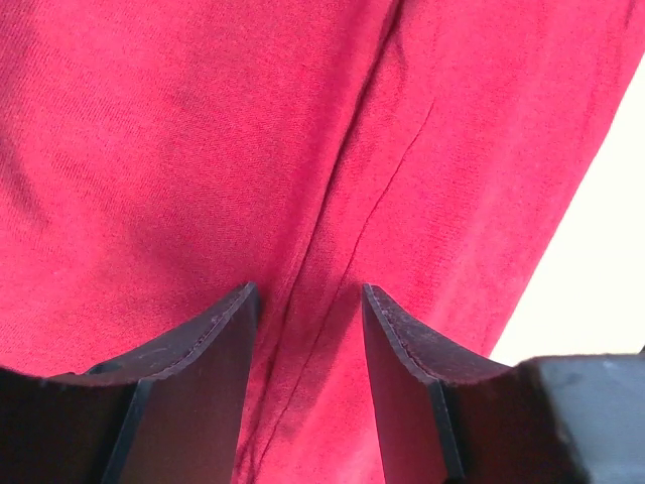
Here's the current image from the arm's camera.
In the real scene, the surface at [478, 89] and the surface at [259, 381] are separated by 14.1 cm, point to point.
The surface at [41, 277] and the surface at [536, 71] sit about 19.3 cm from each other.
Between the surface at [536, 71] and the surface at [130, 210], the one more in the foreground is the surface at [130, 210].
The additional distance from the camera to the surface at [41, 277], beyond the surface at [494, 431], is 7.6 cm.
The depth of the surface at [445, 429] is 6.1 cm.
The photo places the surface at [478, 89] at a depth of 14.8 cm.
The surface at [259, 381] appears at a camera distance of 15.5 cm.
